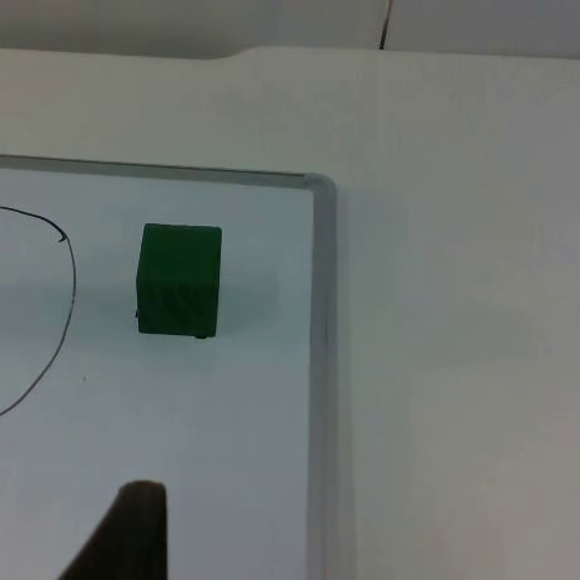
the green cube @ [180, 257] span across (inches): 2
